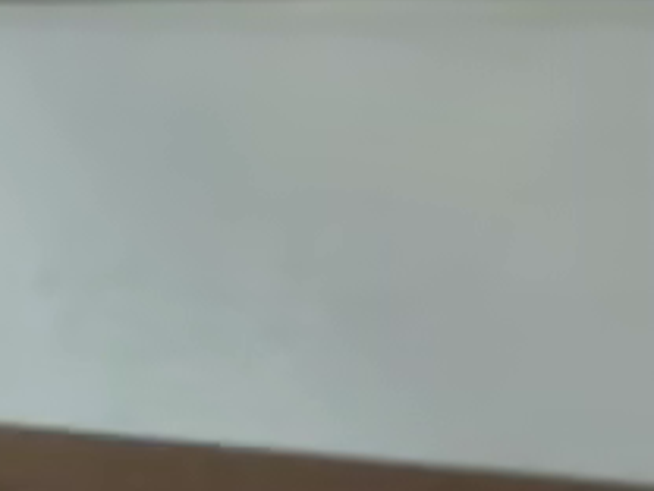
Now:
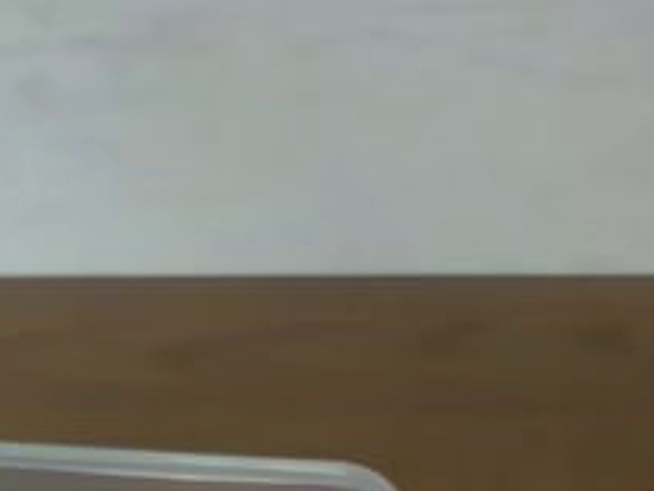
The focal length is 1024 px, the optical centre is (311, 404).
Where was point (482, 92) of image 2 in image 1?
[613, 357]
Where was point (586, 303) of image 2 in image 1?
out of view
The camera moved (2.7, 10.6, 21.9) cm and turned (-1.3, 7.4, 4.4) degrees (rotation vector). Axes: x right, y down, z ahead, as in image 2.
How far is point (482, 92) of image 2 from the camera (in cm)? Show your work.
Match in image 1: (613, 357)
Lens distortion: small
Corrected for the turn = (613, 357) rotated by (1.3, -7.4, -4.4) degrees = (469, 318)
Parallax in y = 318 - 92 = 226 px
Pixels from centre = 318 - 404 = -86 px
Depth = (focal length * move down - pixels from centre * move ahead) / parallax = (1024 * 10.6 - (-86) * 21.9) / 226 = (10854.4 - (-1883.4)) / 226 = 12737.8 / 226 = 56.4 cm
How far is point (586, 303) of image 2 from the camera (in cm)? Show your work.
Match in image 1: out of view, so can't triangulate
Estimated depth ≈ 57.4 cm
